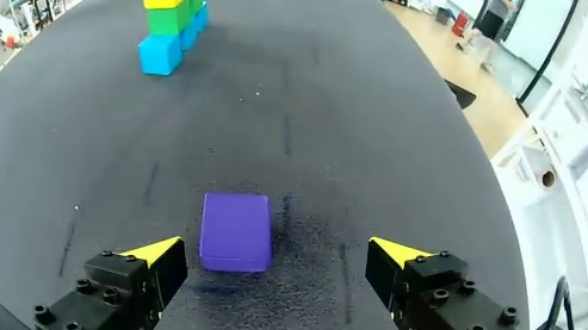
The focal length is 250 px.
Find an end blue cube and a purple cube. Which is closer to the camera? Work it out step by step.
End blue cube: pixel (160, 49), depth ≈ 18.3 cm
Purple cube: pixel (236, 242), depth ≈ 9.9 cm
Comparison: 9.9 < 18.3
Answer: purple cube
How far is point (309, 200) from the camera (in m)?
0.144
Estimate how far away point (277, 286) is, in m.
0.112
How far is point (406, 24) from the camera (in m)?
2.670
